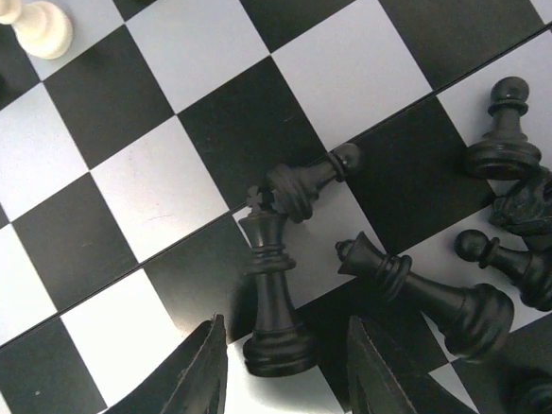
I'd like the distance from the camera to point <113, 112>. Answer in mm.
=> Its depth is about 108 mm.
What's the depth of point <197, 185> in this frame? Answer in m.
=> About 0.105 m from the camera.
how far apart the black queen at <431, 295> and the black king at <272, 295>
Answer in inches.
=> Roughly 1.5 in in a straight line.
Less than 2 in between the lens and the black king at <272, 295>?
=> no
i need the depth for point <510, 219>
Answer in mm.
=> About 88 mm.
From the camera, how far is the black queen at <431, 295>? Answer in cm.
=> 8.6 cm.
